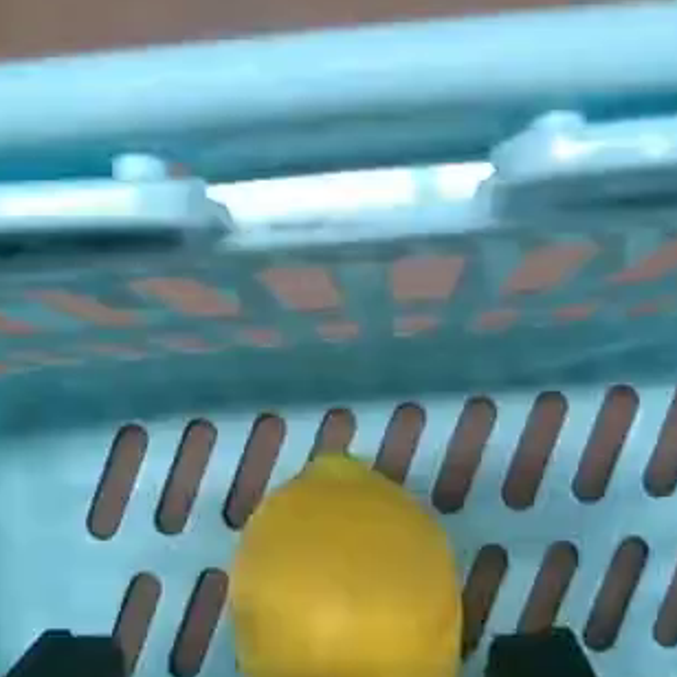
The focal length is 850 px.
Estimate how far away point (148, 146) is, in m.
0.089
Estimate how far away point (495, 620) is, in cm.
26.5
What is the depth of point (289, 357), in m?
0.266
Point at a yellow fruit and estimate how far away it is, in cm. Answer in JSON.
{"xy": [348, 614], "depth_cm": 21.1}
